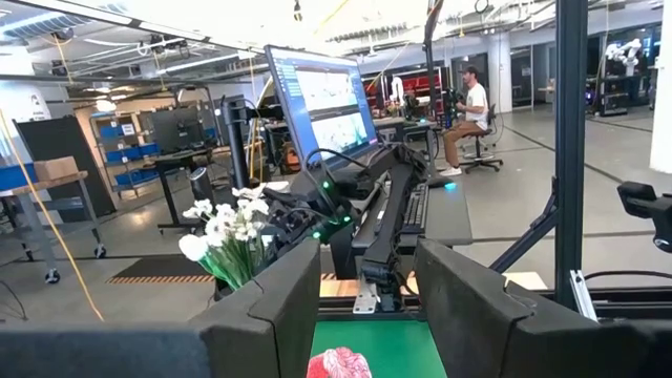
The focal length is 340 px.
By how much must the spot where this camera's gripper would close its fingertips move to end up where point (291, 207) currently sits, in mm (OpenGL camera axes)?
(-90, -6, -464)

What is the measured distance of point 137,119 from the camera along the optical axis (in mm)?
5303

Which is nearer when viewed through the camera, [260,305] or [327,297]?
[260,305]

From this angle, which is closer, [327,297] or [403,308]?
[403,308]

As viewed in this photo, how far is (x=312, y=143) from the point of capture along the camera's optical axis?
106.9cm

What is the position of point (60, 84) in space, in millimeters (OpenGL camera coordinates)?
(-4232, 1635, -5106)

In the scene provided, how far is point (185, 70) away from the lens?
5461 millimetres

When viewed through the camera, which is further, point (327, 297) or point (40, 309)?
point (40, 309)

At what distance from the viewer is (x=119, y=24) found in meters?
3.277

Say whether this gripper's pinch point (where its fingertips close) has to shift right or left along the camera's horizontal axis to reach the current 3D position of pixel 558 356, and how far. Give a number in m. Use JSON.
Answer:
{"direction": "right", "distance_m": 0.020}

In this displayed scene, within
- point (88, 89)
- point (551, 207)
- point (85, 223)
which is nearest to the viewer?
point (551, 207)

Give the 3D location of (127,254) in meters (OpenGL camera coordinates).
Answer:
(-2.346, -0.693, -3.742)

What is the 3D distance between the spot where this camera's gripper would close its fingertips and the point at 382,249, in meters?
0.657

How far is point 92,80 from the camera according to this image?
513.5cm

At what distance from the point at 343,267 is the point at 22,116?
5.893m

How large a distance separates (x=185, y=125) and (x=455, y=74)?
420.4 centimetres

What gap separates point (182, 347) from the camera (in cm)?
3.5

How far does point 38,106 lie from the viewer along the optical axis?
4.911 m

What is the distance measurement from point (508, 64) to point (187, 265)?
5.571 m

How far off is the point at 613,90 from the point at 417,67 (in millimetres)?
3396

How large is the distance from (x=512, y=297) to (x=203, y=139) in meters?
4.514

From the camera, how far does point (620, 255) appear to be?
2372 millimetres

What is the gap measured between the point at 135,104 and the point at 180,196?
6.268ft

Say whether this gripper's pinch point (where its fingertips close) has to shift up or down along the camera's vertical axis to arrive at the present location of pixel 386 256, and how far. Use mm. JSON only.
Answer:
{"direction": "down", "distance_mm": 120}

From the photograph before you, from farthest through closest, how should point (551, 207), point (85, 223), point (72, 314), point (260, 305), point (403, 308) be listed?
1. point (85, 223)
2. point (72, 314)
3. point (403, 308)
4. point (551, 207)
5. point (260, 305)

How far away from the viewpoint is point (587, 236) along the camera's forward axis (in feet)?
8.821

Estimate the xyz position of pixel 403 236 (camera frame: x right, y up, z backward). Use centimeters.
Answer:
(19.5, -13.5, -102.9)
